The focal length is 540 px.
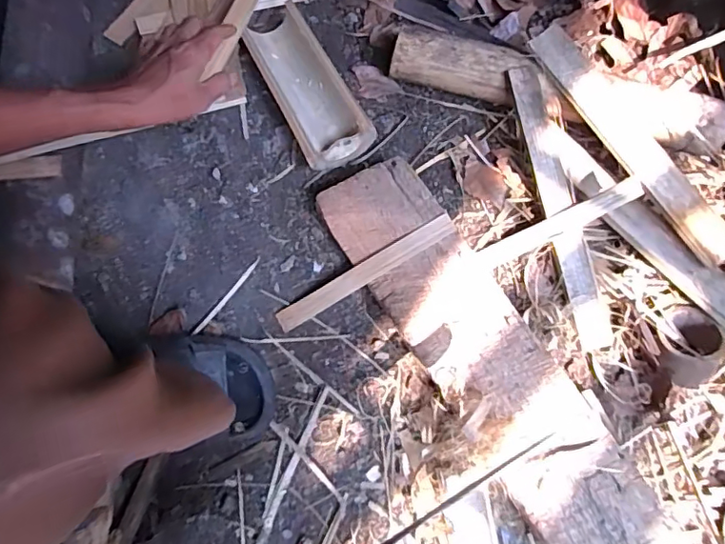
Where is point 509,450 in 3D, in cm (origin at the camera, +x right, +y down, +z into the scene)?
(15.2, 18.1, 56.7)

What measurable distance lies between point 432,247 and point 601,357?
0.767ft

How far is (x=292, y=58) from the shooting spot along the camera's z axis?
0.73m

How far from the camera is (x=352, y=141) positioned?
65.0 cm

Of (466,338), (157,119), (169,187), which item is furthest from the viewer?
(169,187)

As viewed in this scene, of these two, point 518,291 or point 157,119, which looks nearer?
point 157,119

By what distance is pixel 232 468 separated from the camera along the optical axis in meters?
0.64

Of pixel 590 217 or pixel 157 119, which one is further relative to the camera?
pixel 590 217

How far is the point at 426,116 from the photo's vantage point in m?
0.70

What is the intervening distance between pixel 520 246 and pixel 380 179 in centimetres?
18.6

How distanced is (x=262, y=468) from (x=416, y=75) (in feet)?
1.65

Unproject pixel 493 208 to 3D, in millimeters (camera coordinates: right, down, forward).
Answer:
(165, -80, 661)

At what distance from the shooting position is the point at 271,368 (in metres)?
0.64

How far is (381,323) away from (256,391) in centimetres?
15.5

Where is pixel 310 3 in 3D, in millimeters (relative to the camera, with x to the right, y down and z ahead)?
(-76, -393, 769)

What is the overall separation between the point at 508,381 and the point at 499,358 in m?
0.03

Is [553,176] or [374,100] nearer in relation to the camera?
[553,176]

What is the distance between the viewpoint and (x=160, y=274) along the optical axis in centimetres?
67.3

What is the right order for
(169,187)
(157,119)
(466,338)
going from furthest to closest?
(169,187) > (466,338) > (157,119)

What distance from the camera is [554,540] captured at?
1.795ft

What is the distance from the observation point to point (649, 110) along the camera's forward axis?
633 mm

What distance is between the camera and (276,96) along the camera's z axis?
2.317ft

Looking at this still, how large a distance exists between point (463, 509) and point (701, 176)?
1.676 ft
